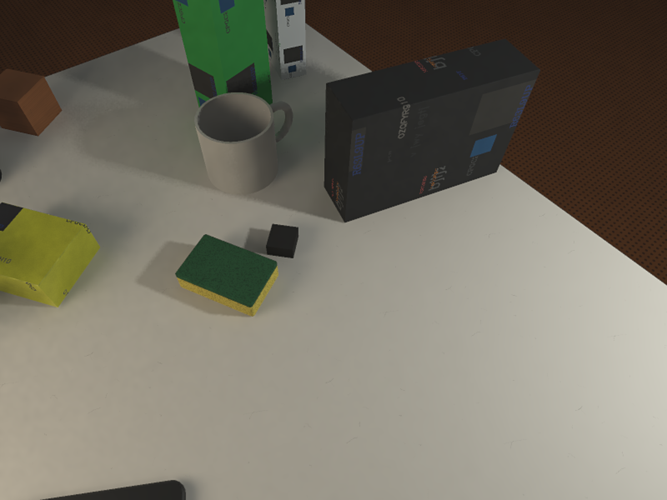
<question>Between the sponge at (228, 274) and the box at (422, 126), what's the distance? No need to be exact. Tell me briefly.</question>
<answer>My estimate is 25 cm.</answer>
<question>Depth of the mug at (237, 124) minus depth of the box at (422, 126)? No need to be exact. Tell me briefly.</question>
<answer>Close to 12 cm.</answer>
<question>Where along the depth axis is the point at (483, 95), counting from the camera? No need to be exact. Tell me briefly.</question>
<answer>Roughly 49 cm from the viewpoint.</answer>
<question>Give me the range from the camera to the sponge at (228, 274). No need to be exact. Tell me briefly.</question>
<answer>Its depth is about 48 cm.</answer>
<question>Checking: how far is the point at (263, 95) from my camera right now? No need to be exact. Tell me briefly.</question>
<answer>Around 65 cm.</answer>
<question>Which of these two is further from the camera: the point at (4, 257), the point at (311, 156)? Tell me briefly.</question>
<answer>I think the point at (311, 156).</answer>
<question>What's the range from the camera to the point at (198, 151)? No need to be exact. Tell me briefly.</question>
<answer>I'd say 62 cm.</answer>
